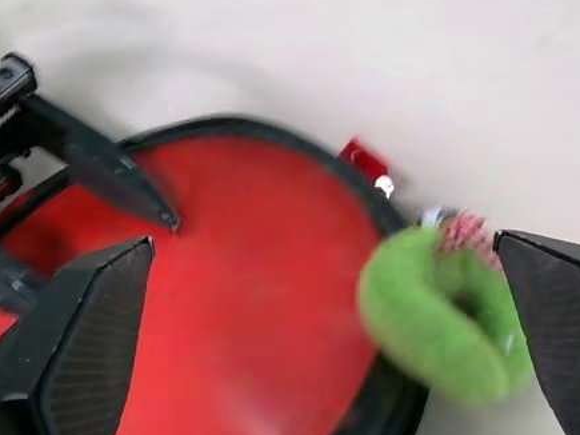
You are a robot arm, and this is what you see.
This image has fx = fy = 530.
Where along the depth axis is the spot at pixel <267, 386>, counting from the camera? 6.5 inches
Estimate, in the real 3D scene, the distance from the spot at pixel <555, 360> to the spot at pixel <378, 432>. 3.1 inches
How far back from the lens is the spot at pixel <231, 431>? 6.3 inches
